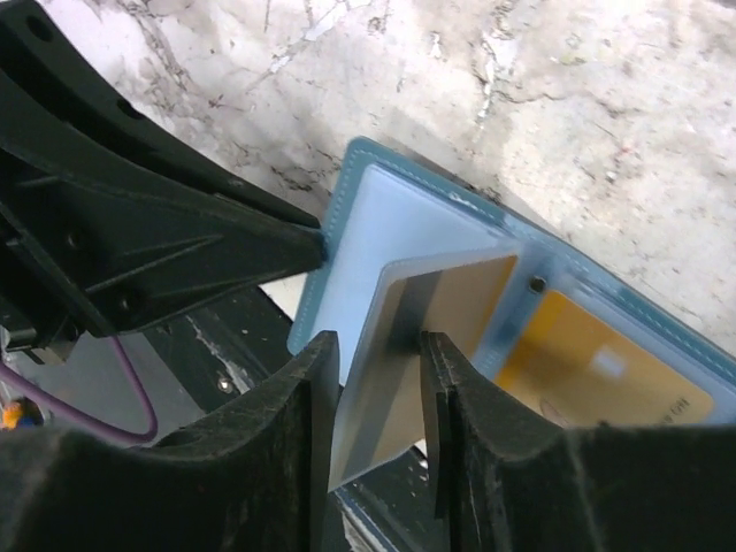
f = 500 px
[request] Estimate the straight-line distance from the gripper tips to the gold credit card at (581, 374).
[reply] ~64 mm
